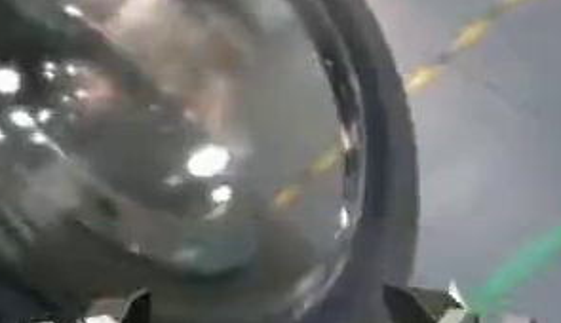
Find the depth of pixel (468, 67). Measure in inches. About 64.2 inches.
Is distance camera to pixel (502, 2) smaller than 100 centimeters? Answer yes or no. no
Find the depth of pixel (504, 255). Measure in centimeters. Depth: 95.3 centimeters.
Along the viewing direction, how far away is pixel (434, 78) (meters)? Roughly 1.767 meters.
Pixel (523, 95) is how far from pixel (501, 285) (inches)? Roughly 20.8 inches.
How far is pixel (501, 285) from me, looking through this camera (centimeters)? 90.3 centimeters from the camera.
